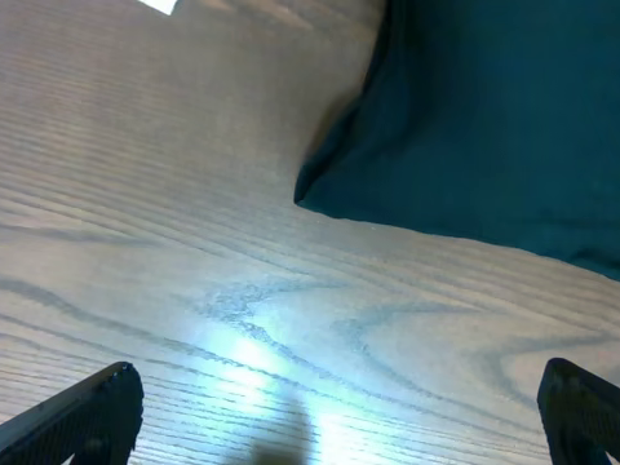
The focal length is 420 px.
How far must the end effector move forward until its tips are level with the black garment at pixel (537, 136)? Around 249 mm
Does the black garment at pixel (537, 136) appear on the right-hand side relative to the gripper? Yes
